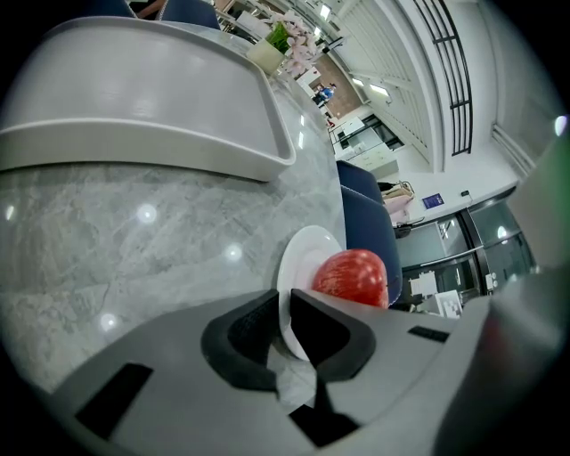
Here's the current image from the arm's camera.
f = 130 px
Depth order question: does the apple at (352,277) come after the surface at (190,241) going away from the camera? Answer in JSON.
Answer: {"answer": true}
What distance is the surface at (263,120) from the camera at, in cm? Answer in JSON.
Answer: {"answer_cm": 14.0}
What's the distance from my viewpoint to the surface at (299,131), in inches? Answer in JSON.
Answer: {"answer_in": 10.1}
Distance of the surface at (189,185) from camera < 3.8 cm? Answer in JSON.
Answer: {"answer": false}
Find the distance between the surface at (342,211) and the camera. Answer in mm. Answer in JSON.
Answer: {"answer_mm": 292}
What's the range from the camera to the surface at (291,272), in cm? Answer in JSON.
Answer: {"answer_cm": 12.4}
